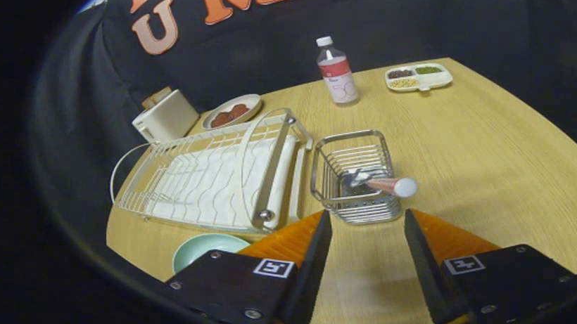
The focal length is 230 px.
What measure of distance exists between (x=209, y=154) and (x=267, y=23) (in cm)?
50.4

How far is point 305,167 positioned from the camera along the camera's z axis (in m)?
0.388

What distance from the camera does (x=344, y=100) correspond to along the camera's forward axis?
0.477 m

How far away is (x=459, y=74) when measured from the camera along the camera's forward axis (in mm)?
411

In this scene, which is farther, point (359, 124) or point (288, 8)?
point (288, 8)

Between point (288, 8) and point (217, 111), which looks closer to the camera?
point (288, 8)

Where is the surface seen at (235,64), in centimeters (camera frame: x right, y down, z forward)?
(-21.7, -39.2, 76.3)

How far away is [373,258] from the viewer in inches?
8.70

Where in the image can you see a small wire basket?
(355, 176)

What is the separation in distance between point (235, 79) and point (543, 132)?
3.021ft

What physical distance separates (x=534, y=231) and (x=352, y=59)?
72.2cm

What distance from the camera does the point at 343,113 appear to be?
0.471 meters

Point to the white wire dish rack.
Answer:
(211, 176)

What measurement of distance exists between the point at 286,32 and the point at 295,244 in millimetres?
740

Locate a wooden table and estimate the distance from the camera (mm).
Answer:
(499,155), 224 mm

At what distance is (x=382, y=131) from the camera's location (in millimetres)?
377

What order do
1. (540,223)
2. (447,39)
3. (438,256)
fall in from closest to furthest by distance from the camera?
(438,256) → (540,223) → (447,39)

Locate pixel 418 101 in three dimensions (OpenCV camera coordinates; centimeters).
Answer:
(26.0, -14.1, 39.8)

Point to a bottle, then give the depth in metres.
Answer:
(338, 72), 0.430 metres

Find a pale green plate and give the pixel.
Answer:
(204, 247)

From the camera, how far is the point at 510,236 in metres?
0.151

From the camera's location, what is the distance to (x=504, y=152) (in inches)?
8.74

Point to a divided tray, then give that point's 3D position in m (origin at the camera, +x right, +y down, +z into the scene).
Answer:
[419, 77], at (0.299, -0.229, 0.443)
